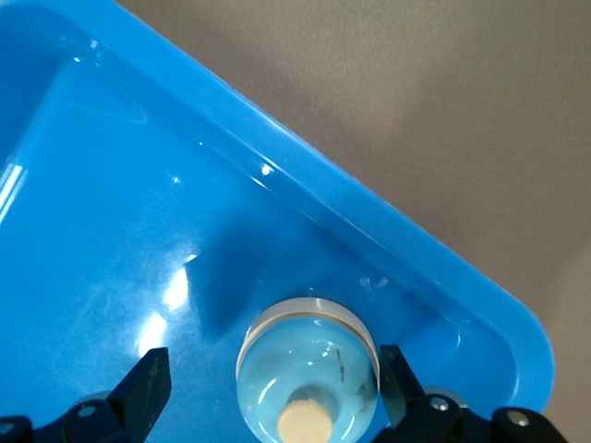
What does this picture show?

A light blue, rounded object with a pale rim and a beige knob sits in a shiny blue tray between two black gripper fingers.

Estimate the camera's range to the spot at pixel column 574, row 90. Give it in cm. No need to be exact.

Approximately 15 centimeters.

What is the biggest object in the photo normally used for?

Holding or carrying things

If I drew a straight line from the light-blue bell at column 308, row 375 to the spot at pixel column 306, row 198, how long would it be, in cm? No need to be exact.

approx 7 centimeters

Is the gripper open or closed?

The gripper is open.

